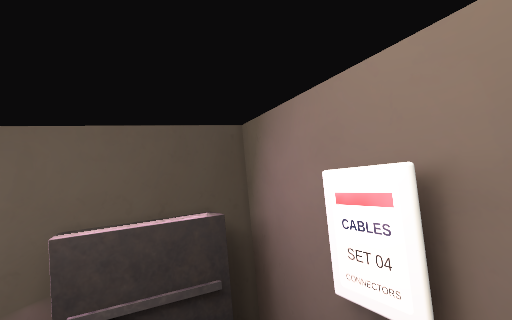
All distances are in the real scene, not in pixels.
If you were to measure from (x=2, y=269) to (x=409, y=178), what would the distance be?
5.285 feet

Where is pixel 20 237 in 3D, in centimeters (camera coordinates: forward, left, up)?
(127.7, 103.8, -34.2)

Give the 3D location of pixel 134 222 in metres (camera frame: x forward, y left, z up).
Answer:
(1.461, 0.613, -0.315)

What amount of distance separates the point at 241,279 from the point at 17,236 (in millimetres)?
1113

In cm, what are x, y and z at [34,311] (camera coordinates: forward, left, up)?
(127.3, 97.4, -66.6)

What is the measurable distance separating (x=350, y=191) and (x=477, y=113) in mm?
372

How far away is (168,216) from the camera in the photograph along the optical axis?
5.099 feet

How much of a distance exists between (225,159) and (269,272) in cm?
68.2

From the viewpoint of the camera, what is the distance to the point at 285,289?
4.678 ft

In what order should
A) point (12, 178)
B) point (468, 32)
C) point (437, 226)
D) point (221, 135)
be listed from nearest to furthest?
point (468, 32)
point (437, 226)
point (12, 178)
point (221, 135)

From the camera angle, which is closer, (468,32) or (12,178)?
(468,32)

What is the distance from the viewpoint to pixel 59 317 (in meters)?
1.124

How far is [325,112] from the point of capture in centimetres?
108.4

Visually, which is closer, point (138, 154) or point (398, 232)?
point (398, 232)

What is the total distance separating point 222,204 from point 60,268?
813 millimetres

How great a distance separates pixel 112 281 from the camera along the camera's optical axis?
3.978 ft

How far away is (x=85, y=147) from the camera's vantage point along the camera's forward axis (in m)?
1.418

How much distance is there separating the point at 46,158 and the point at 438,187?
1.560 meters

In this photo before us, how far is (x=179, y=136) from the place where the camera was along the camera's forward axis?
5.319 feet

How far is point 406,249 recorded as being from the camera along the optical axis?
71.8cm

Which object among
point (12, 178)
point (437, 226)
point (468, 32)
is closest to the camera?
point (468, 32)

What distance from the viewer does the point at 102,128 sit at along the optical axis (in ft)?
4.785

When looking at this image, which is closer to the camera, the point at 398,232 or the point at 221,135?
the point at 398,232
